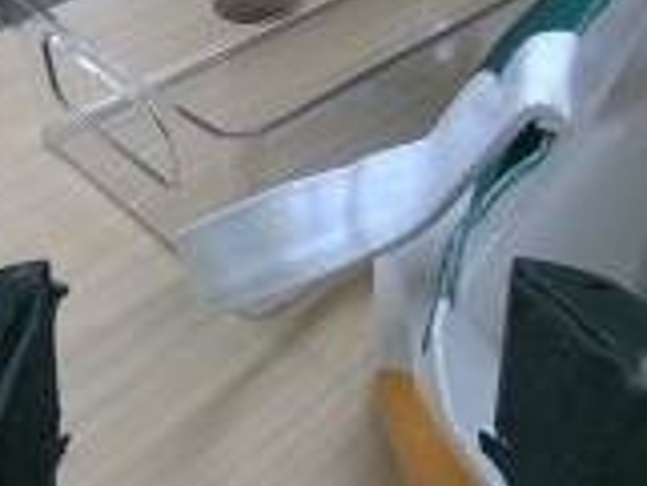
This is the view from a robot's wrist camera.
In this image, the depth of point 118,295 is roughly 0.314 m.
From point 118,34 to point 118,295 it is 0.190 m.
When point 114,251 and point 235,383 are compared by camera distance, the farther is point 114,251.
Point 351,214 is at a depth of 0.190 m.
In this image, the depth of point 287,483 is roughly 0.261 m.
The distance from the camera to point 239,367 is 0.293 m.
